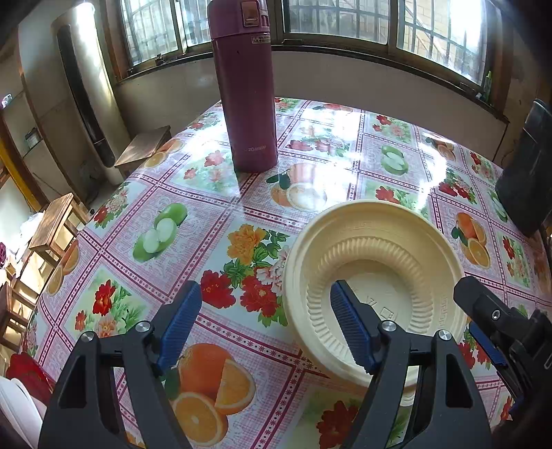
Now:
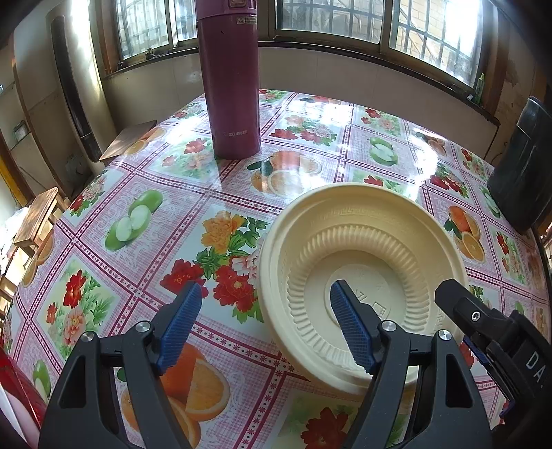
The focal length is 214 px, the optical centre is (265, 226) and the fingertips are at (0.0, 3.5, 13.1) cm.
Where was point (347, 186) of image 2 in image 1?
[360, 203]
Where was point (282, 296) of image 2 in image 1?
[303, 302]
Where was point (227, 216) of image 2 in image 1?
[250, 229]
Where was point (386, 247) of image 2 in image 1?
[395, 257]
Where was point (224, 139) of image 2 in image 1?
[244, 153]
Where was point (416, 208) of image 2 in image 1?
[423, 221]
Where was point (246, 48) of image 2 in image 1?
[262, 66]
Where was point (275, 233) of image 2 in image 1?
[298, 247]
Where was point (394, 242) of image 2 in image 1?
[402, 252]
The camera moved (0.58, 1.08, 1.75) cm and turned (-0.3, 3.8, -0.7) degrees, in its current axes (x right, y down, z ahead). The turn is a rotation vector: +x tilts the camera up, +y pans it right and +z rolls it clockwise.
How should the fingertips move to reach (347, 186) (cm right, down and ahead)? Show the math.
Same point in image 1: (360, 203)
Lens distortion: small
With the camera's turn undone = (360, 203) rotated by (0.3, -3.8, 0.7) degrees = (344, 204)
Parallax in y = 204 - 186 = 18 px
Pixels from centre = 204 - 226 = -22 px
Depth = (focal length · move down - pixels from centre · move ahead) / parallax = (214 · 1.08 - (-22) · 1.75) / 18 = (231.12 - (-38.5)) / 18 = 269.62 / 18 = 15.0 cm
Right of the camera ≈ 6.2 cm
Down from the camera ≈ -3.0 cm
Offset = (right, down, depth) - fingertips = (6.2, -3.0, 15.0) - (0.0, 3.5, 13.1) = (6.2, -6.5, 1.9) cm
Would closing now pinch that exact spot? no
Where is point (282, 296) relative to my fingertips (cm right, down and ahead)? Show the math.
Same point in image 1: (303, 302)
Lens distortion: small
With the camera's turn undone = (303, 302) rotated by (0.3, -3.8, 0.7) degrees = (288, 300)
Parallax in x = 288 - 282 = 6 px, too small to triangulate
Depth by eye ≈ 11.2 cm
Right of the camera = (x - centre x) · depth / focal length = (282 - 265) · 11.2 / 214 = 0.9 cm
Down from the camera = (y - centre y) · depth / focal length = (296 - 226) · 11.2 / 214 = 3.7 cm
Offset = (right, down, depth) - fingertips = (0.9, 3.7, 11.2) - (0.0, 3.5, 13.1) = (0.9, 0.2, -1.9) cm
Would closing now pinch that exact spot? yes
